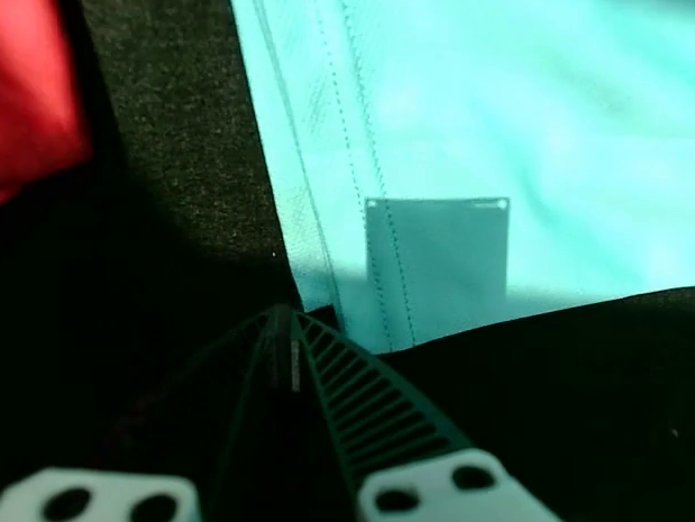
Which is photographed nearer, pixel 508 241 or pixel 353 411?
pixel 353 411

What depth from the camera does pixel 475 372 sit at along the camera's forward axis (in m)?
0.17

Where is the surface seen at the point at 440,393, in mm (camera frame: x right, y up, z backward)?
(30, -43, -169)

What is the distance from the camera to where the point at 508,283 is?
148 millimetres

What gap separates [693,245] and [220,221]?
13.3 centimetres

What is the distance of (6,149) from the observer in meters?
0.12

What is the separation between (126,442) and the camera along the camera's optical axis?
0.08 meters

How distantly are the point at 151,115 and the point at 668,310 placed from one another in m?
0.16

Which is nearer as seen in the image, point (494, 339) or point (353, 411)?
point (353, 411)

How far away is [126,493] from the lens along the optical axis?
0.231 ft

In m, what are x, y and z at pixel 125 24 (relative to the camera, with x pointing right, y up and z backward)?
(-0.053, 0.056, -0.119)

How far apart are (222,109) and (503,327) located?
10.3 cm

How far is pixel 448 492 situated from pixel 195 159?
100 mm

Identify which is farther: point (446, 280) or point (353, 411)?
point (446, 280)

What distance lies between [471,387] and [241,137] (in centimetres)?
10.7

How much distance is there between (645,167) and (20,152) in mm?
156

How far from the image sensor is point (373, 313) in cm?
14.8

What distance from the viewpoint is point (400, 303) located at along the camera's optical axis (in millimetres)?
148

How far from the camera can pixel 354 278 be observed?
0.14m

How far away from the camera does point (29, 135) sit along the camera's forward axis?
118 mm

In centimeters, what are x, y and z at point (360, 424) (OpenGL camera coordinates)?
(0.2, -2.9, -9.2)
